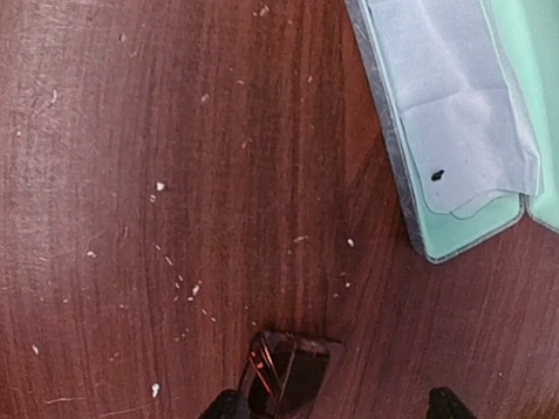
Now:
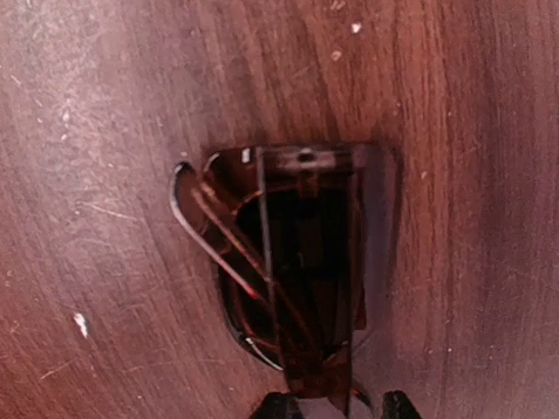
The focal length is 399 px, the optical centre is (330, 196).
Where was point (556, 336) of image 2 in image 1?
out of view
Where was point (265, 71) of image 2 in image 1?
[303, 296]
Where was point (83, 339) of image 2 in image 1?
[151, 398]
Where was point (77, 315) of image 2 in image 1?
[155, 385]
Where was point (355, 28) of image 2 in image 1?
[347, 285]
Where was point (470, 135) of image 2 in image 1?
[383, 335]
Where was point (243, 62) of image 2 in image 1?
[294, 290]
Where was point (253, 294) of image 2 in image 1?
[270, 391]
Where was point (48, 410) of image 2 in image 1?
out of view
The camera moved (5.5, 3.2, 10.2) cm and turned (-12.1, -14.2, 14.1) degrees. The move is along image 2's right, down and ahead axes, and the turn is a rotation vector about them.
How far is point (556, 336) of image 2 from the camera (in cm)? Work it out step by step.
Same point in image 1: out of view, so can't triangulate
Depth ~ 12.9 cm
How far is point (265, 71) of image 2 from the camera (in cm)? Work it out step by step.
Same point in image 1: (303, 296)
Lens distortion: small
Corrected for the turn = (303, 296) rotated by (12.1, 14.2, -14.1) degrees = (416, 203)
Parallax in x = 416 - 265 = 151 px
Pixels from centre = 416 - 330 = 86 px
Depth = (focal length * move right - pixels from centre * move ahead) / parallax = (399 * 5.5 - 86 * 10.2) / 151 = (2194.5 - 877.2) / 151 = 1317.3 / 151 = 8.7 cm
